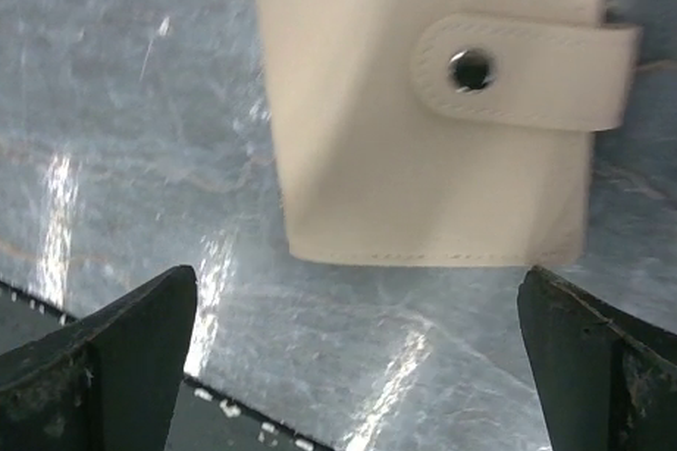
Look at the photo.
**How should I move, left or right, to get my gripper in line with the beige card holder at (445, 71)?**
Right

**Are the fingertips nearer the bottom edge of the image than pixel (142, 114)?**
Yes

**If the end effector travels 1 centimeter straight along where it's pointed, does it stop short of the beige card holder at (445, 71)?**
Yes

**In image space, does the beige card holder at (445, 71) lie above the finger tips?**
Yes

